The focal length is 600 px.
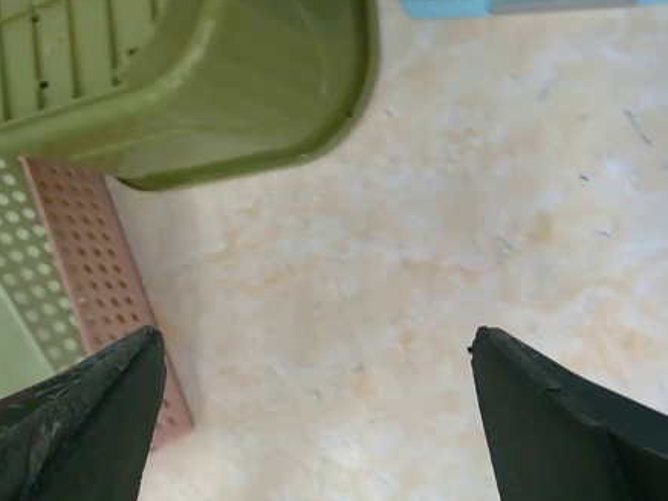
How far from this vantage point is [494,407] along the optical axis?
132 millimetres

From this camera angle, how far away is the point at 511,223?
0.368m

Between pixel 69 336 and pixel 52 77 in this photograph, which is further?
pixel 69 336

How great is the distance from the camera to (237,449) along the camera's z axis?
0.468m

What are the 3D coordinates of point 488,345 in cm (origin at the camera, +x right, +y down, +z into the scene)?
(3.6, 2.2, 13.7)

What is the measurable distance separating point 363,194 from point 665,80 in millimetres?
194

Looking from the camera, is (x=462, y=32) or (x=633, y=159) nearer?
(x=633, y=159)

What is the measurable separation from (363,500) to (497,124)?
0.885 feet

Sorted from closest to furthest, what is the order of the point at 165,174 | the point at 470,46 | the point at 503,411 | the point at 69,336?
the point at 503,411 < the point at 470,46 < the point at 69,336 < the point at 165,174

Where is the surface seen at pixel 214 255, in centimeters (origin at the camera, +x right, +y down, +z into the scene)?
(-9.5, 0.4, 47.9)

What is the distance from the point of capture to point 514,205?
0.367 meters

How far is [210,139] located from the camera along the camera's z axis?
380 millimetres

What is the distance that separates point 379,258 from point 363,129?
91mm

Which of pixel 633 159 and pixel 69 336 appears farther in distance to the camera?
pixel 69 336

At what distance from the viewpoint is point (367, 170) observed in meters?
0.415

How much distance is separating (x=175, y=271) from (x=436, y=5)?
0.288 meters

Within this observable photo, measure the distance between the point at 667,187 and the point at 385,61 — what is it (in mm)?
193

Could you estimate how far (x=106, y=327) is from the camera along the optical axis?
1.493 ft

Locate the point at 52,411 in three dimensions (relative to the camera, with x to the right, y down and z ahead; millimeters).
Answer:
(-43, 25, 91)

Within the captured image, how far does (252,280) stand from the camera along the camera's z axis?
18.14 inches

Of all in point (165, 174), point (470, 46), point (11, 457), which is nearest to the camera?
point (11, 457)

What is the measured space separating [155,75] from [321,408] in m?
0.253

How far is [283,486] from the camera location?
1.468 ft
